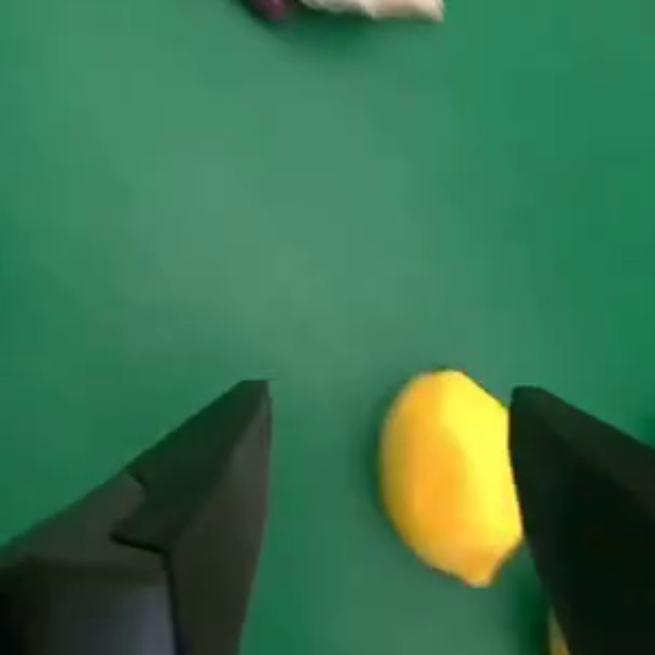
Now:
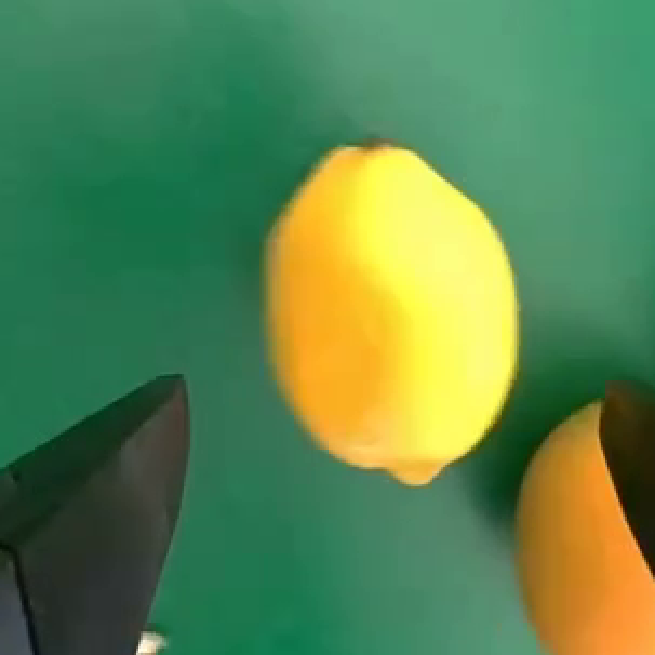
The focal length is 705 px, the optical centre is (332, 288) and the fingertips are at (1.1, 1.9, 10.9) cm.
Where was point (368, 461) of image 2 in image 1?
[450, 564]
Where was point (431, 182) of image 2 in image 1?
[475, 389]
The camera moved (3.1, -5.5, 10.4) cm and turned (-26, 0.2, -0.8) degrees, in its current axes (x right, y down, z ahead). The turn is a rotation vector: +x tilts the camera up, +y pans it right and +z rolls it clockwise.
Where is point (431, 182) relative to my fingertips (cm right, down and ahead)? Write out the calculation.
Same point in image 1: (475, 389)
Lens distortion: small
Without the rotation = (475, 389) rotated by (26, -0.2, 0.8) degrees = (479, 63)
Shift in y = 63 − 182 = -119 px
Pixels from centre = 63 − 288 = -225 px
Depth = (focal length × move down − pixels from centre × move ahead) ÷ shift = (705 × (-5.5) − (-225) × 10.4) ÷ (-119) = (-3877.5 − (-2340)) ÷ (-119) = -1537.5 ÷ (-119) = 12.9 cm
Right of the camera = (x − centre x) × depth ÷ focal length = (431 − 332) × 12.9 ÷ 705 = 1.8 cm
Down from the camera = (y − centre y) × depth ÷ focal length = (182 − 288) × 12.9 ÷ 705 = -1.9 cm
Offset = (right, down, depth) − fingertips = (1.8, -1.9, 12.9) − (1.1, 1.9, 10.9) = (0.7, -3.8, 2.0) cm
Would closing now pinch that exact spot? no
